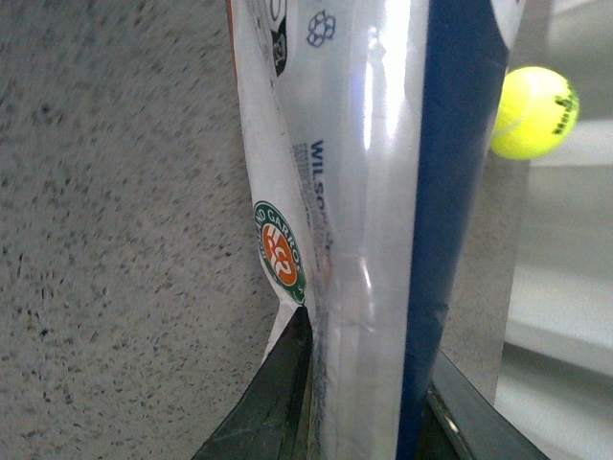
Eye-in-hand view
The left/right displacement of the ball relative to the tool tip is sixteen centimetres right.
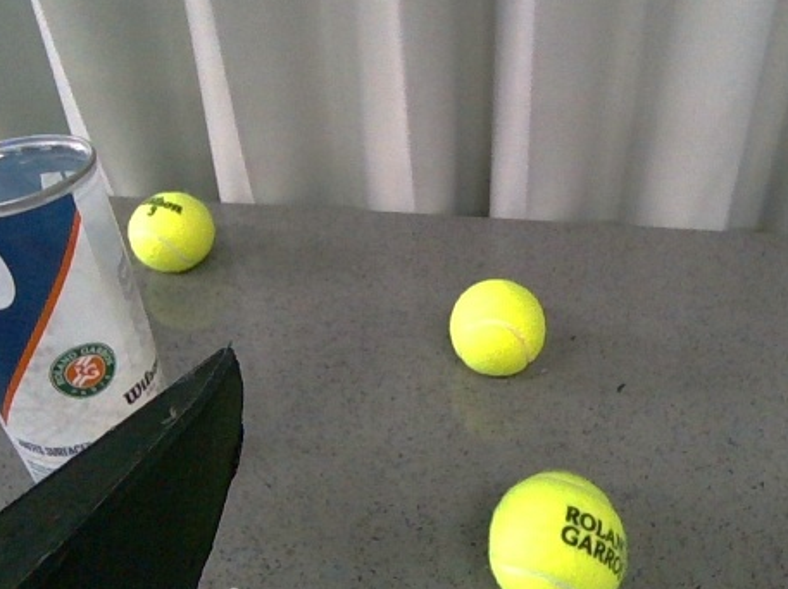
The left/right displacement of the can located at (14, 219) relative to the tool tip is eighteen centimetres left.
